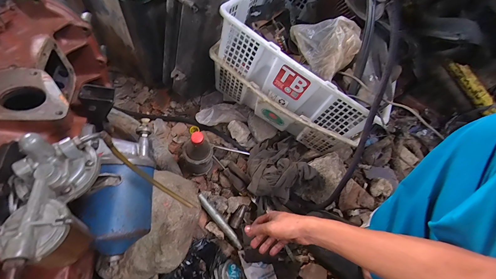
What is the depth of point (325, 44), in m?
0.56
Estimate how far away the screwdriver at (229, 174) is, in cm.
73.9
